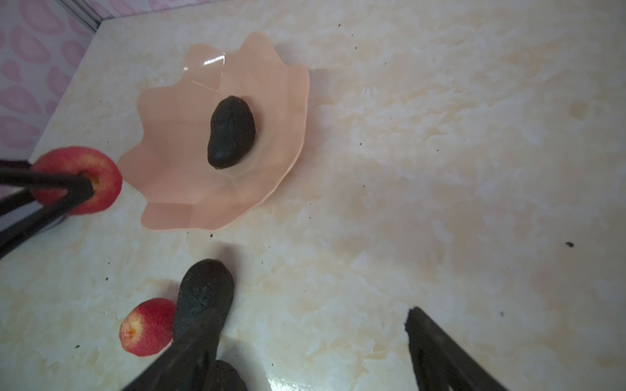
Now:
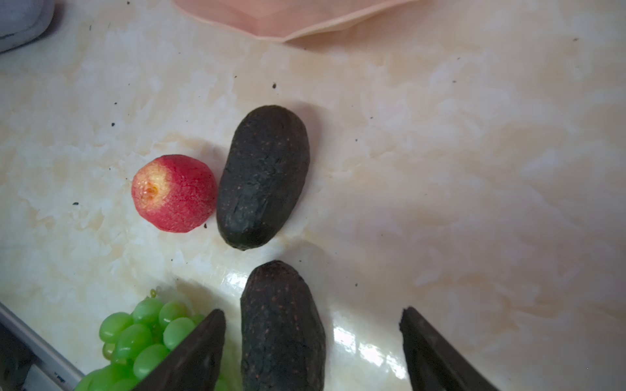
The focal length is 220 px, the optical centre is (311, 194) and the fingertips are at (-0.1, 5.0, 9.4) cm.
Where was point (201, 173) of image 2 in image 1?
[164, 309]
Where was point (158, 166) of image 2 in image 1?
[136, 315]
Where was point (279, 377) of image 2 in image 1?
out of view
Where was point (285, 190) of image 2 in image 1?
[215, 310]
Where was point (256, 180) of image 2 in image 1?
[192, 313]
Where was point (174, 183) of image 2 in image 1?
[146, 323]
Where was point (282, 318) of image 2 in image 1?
out of view
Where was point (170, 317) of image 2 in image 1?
out of view
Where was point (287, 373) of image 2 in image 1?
out of view
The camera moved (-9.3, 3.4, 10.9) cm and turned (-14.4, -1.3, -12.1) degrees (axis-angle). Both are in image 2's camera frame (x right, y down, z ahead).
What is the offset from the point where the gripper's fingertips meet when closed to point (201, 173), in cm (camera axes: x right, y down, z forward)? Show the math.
In image 1: (164, 309)
Lens distortion: small, but non-square pixels can throw off triangulation
Estimated depth ~ 15.6 cm
Right of the camera = (x - centre x) * depth / focal length = (201 - 311) * 15.6 / 220 = -7.8 cm
Down from the camera = (y - centre y) * depth / focal length = (173 - 194) * 15.6 / 220 = -1.5 cm
Offset = (right, down, depth) - fingertips = (-7.8, -1.5, 15.6) - (-0.1, 5.0, 9.4) = (-7.7, -6.5, 6.2) cm
Between the fingers? no
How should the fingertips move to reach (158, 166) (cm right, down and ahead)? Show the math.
In image 1: (136, 315)
Lens distortion: small, but non-square pixels can throw off triangulation
Estimated depth ~ 14.2 cm
Right of the camera = (x - centre x) * depth / focal length = (158 - 311) * 14.2 / 220 = -9.9 cm
Down from the camera = (y - centre y) * depth / focal length = (166 - 194) * 14.2 / 220 = -1.8 cm
Offset = (right, down, depth) - fingertips = (-9.9, -1.8, 14.2) - (-0.1, 5.0, 9.4) = (-9.8, -6.8, 4.8) cm
Between the fingers? no
